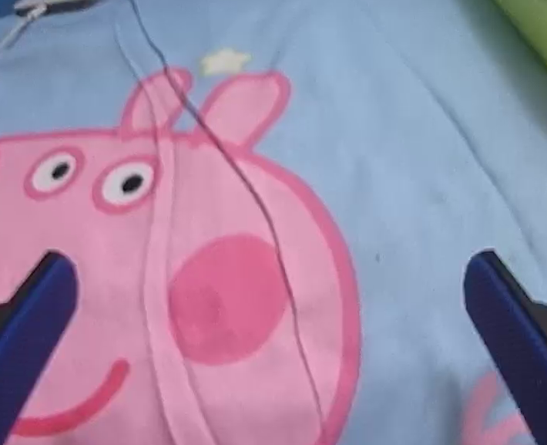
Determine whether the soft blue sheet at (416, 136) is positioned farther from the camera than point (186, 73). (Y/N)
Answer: N
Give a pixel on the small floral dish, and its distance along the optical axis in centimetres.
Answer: no small floral dish in view
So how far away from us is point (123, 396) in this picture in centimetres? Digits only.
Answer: 13.9
